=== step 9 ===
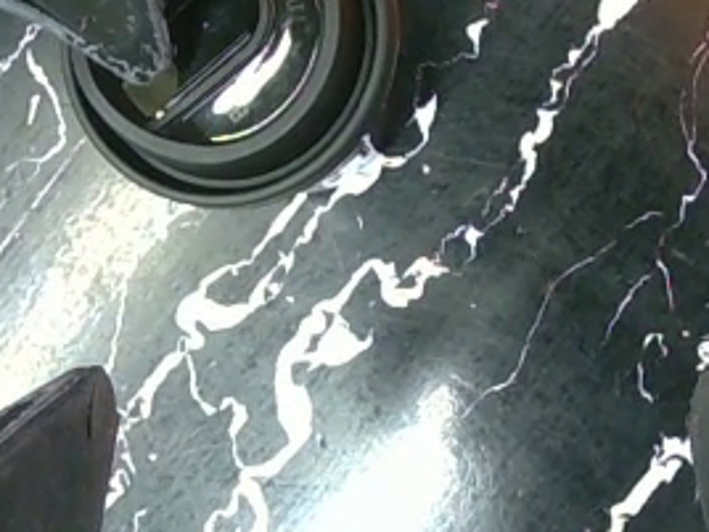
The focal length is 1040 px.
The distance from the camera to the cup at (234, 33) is 0.261 meters.
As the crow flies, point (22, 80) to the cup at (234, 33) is 0.158 meters.
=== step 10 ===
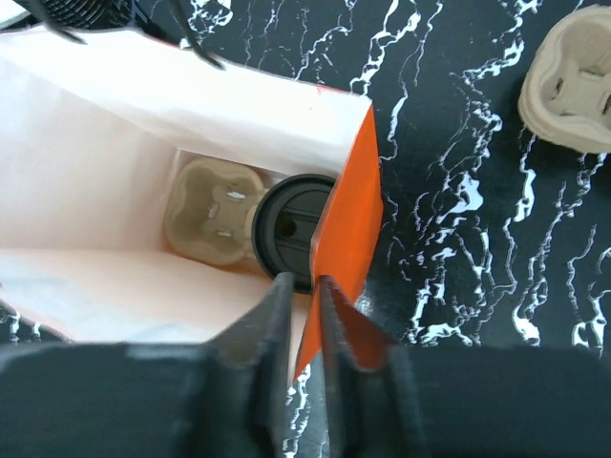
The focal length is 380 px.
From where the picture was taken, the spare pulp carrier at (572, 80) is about 0.339 meters away.
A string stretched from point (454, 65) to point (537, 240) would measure 0.197 meters.
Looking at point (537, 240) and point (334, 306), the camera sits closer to point (334, 306).
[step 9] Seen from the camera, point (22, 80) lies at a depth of 0.388 meters.
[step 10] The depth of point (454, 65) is 0.385 meters.
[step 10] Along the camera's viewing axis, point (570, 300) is 0.354 meters out.
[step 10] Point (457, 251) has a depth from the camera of 0.376 meters.
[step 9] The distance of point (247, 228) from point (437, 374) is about 0.085 meters.
